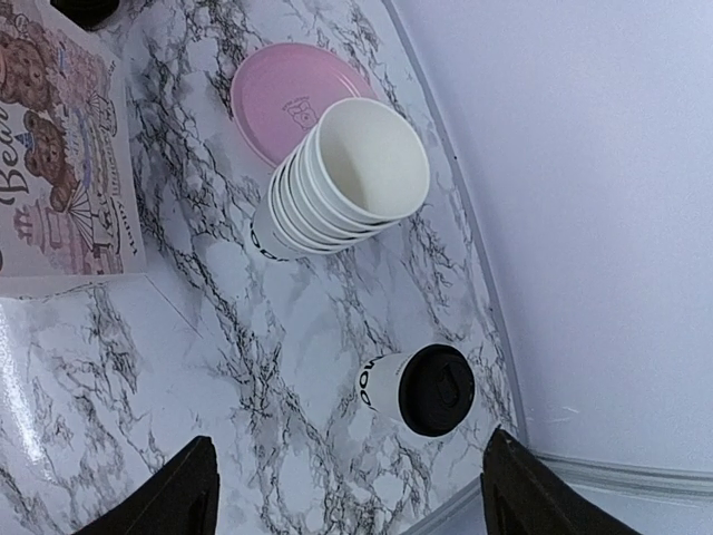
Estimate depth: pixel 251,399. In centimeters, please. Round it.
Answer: 36
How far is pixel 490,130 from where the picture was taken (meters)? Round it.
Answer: 0.53
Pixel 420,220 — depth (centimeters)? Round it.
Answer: 51
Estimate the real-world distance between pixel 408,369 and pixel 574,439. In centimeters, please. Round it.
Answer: 40
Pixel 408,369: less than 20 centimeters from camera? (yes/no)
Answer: No.
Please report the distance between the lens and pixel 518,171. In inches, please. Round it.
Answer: 20
